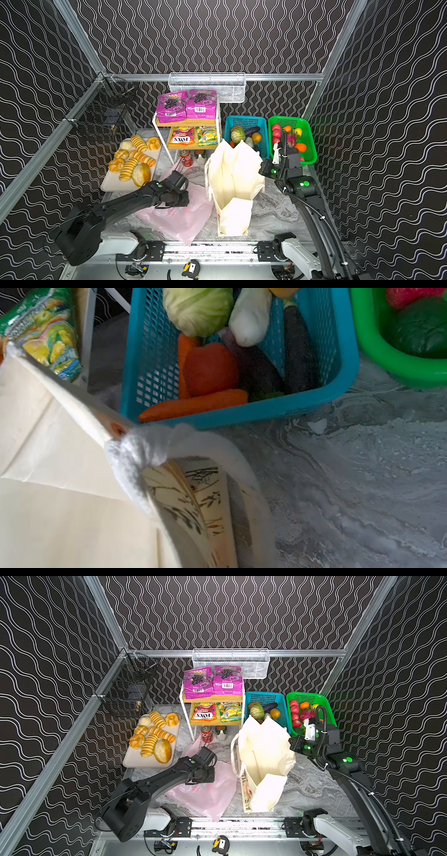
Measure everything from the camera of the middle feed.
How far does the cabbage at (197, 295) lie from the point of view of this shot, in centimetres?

37.6 cm.

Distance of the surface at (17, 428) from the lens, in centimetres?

16.1 cm.

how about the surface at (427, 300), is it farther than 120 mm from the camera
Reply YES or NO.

YES.

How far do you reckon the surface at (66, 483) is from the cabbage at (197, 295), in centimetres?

28.5 cm.

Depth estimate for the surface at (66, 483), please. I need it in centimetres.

18.5 cm.

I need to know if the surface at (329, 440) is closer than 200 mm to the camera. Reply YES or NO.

NO.

